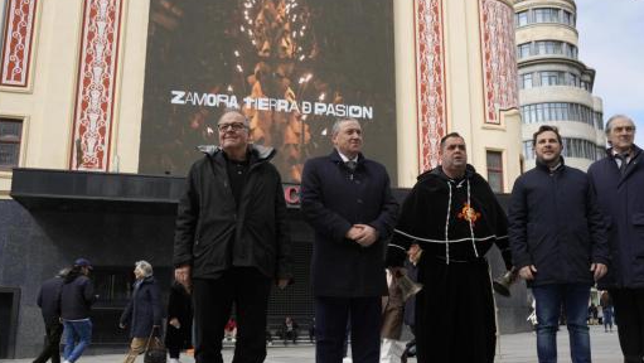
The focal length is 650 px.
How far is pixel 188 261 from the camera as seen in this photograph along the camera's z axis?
462cm

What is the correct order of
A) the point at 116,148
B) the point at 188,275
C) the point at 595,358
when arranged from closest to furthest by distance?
the point at 188,275, the point at 595,358, the point at 116,148

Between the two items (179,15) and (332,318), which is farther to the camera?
(179,15)

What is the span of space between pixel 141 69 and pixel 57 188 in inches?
187

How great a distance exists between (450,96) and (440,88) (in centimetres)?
43

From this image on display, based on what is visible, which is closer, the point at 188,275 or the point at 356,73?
the point at 188,275

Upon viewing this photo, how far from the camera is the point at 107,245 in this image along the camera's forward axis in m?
18.8

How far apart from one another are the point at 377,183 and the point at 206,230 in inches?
52.2

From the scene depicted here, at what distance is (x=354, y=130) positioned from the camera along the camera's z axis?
4937mm

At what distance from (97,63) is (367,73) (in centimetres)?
833

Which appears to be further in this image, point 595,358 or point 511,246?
point 595,358

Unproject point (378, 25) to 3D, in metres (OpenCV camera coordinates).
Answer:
(1.90, -5.21, 21.63)

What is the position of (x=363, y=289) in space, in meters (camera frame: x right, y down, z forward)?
(0.30, 0.77, 4.58)

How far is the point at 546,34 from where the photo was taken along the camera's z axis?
5391 cm

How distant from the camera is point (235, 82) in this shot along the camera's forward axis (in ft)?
65.7

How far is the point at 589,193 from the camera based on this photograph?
5.27 meters

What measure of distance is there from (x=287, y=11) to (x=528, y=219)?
16884 millimetres

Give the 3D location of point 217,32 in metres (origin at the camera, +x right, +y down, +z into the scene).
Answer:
(-3.23, -4.61, 20.14)

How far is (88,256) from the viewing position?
18572 millimetres

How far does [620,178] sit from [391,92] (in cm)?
1603

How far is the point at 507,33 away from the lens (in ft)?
77.9

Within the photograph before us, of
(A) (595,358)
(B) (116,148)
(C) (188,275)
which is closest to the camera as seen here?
(C) (188,275)

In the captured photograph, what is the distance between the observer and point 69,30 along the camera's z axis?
1945 cm
